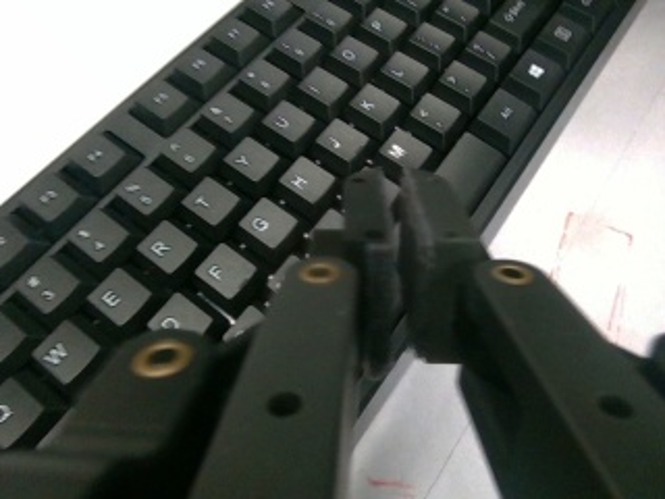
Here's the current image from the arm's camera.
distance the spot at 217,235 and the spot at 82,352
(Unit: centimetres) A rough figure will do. Estimated: 5 centimetres.
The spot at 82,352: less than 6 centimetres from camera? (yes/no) No
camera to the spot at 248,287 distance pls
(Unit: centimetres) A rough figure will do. About 13 centimetres from the camera.
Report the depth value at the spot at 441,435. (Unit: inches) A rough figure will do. Around 5 inches.
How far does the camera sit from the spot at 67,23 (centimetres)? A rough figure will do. Around 21 centimetres.
